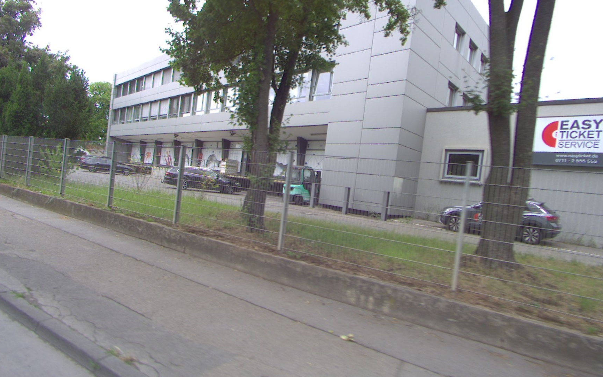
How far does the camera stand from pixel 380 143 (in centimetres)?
1661

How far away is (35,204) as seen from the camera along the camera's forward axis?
9.86 meters

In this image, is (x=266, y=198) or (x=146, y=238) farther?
(x=146, y=238)

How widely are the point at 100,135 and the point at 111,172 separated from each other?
218ft

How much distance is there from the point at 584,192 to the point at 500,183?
11595 mm

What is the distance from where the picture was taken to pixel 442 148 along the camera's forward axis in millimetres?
16907

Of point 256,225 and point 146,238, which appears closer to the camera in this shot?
point 256,225

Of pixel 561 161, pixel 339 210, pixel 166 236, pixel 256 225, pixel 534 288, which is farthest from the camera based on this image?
pixel 339 210

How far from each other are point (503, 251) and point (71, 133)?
15.5m

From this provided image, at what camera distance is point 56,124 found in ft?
44.5

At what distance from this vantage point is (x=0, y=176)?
40.3 feet

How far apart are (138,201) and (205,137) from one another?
81.6 feet

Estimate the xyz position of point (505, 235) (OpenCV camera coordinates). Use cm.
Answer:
(293, 65, 491)

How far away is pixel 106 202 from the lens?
8.62 m

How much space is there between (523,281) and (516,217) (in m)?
0.89

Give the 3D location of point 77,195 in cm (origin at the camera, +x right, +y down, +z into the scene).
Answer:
(-614, 20, 948)

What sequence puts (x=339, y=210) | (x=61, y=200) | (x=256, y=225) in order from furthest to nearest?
(x=339, y=210)
(x=61, y=200)
(x=256, y=225)

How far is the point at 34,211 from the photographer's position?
8945 millimetres

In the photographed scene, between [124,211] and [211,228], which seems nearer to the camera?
[211,228]

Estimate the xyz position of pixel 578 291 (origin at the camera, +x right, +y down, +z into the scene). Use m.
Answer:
(3.45, 1.23, 4.23)

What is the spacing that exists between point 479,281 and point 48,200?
10.4 metres

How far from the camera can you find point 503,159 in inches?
189

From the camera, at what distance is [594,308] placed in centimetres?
373
